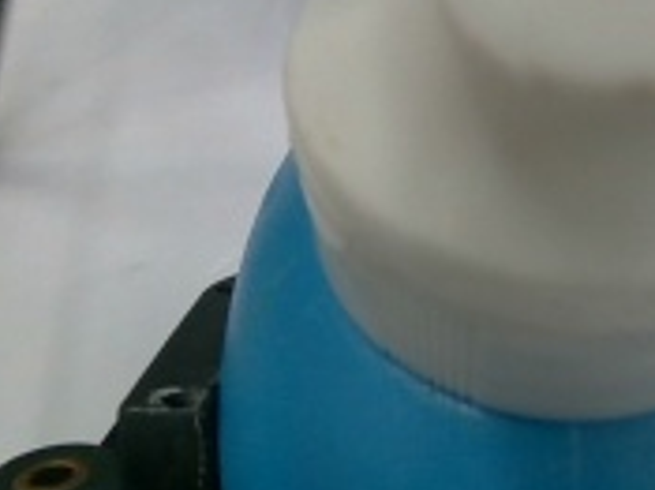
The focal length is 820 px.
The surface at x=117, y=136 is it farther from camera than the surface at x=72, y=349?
yes

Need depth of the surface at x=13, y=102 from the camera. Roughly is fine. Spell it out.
thirty-three centimetres

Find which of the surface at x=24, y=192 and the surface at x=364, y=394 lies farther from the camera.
the surface at x=24, y=192

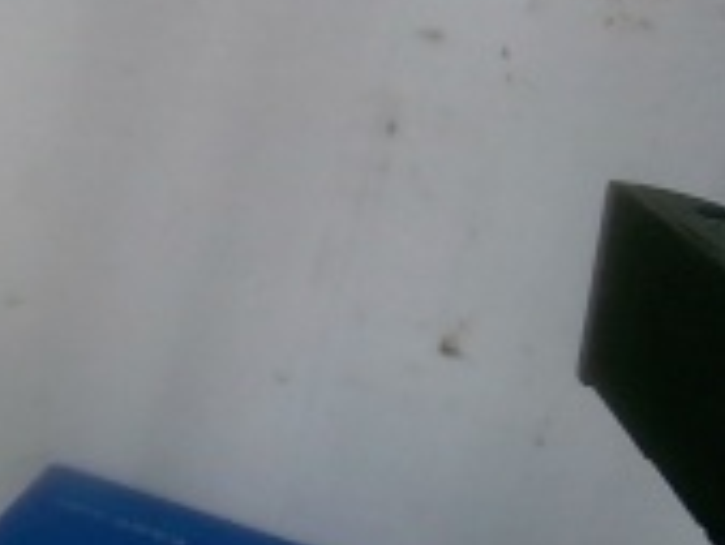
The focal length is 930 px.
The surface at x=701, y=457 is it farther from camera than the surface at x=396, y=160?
no

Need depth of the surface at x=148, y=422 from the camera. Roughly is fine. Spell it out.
thirty-three centimetres

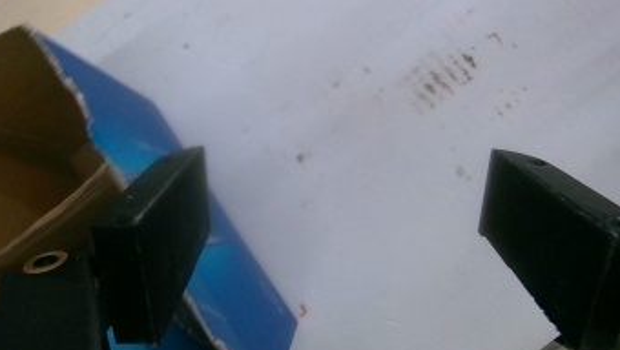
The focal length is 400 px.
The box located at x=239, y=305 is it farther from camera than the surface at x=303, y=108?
no

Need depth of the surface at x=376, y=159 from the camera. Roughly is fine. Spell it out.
thirty-six centimetres

